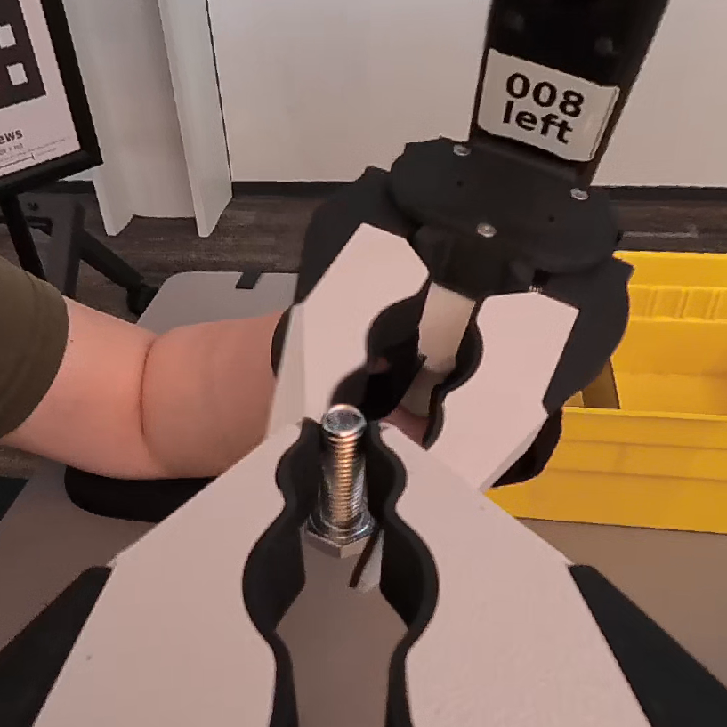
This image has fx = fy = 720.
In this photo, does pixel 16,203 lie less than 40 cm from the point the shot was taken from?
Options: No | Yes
No

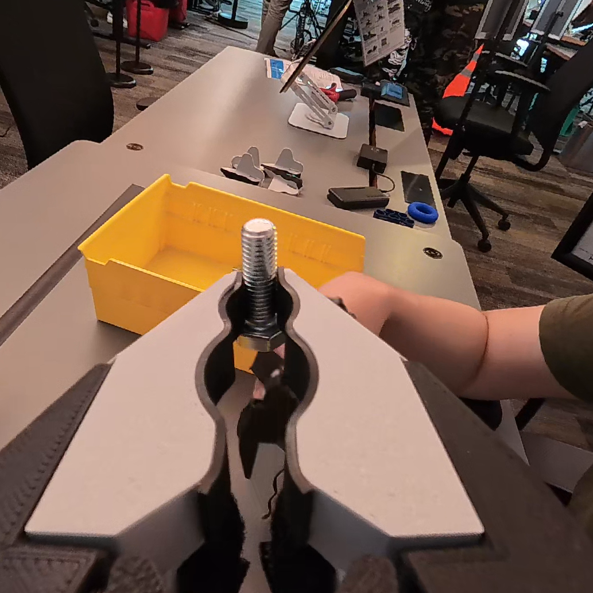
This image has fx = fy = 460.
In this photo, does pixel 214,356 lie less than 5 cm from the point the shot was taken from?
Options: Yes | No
No

